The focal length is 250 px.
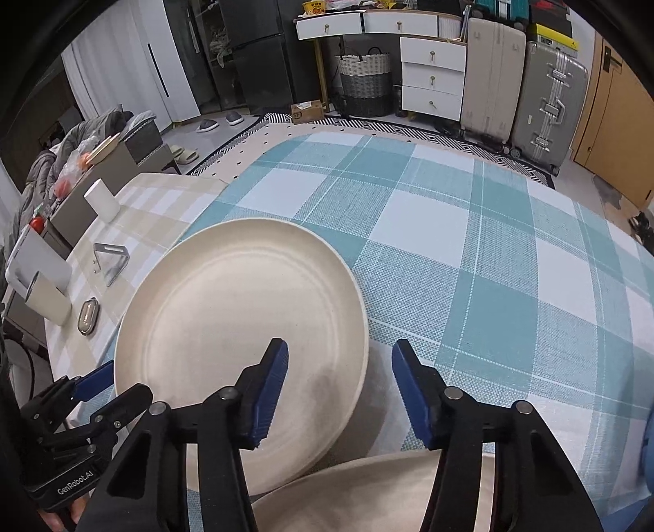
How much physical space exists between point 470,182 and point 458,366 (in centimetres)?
19.5

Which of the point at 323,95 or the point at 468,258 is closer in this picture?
the point at 468,258

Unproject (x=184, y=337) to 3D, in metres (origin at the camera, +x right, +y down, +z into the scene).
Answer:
(-0.117, 0.042, 0.161)

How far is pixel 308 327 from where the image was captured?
15.9cm

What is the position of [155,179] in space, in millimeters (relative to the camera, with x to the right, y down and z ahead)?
(-530, -298, 534)

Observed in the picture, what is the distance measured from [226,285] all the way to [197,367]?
0.068m

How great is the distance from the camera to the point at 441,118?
1367 mm

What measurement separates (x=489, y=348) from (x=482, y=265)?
67 millimetres

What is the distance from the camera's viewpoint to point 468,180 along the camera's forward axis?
9.00 inches

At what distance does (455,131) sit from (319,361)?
1.800 m

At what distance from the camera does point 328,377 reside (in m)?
0.140

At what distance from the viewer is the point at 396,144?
0.275 metres

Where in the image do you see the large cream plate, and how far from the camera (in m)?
(229, 327), 0.164 m

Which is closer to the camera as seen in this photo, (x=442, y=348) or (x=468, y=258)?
(x=442, y=348)

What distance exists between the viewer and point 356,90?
4.685 ft

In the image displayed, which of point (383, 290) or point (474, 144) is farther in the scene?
point (474, 144)

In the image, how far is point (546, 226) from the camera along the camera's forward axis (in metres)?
0.189

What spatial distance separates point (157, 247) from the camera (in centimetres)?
36.6
